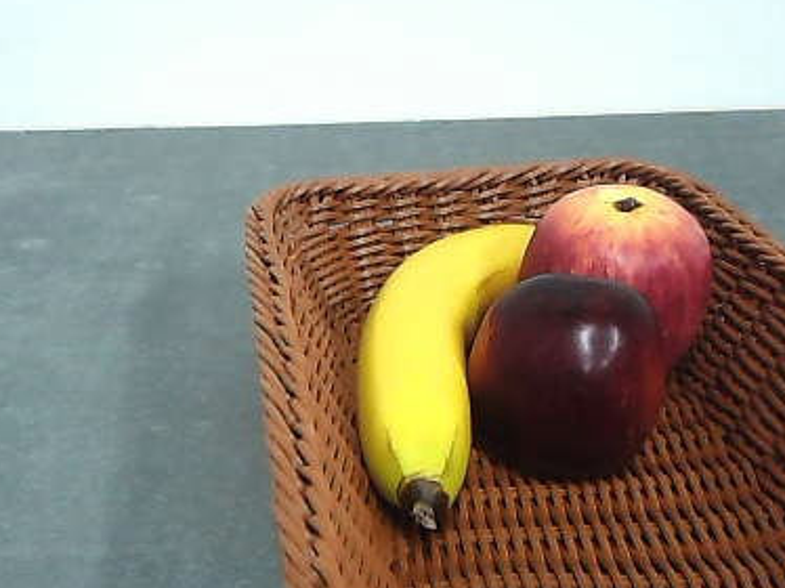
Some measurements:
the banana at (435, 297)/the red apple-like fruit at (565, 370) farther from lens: The banana.
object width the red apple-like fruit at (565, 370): 0.063 metres.
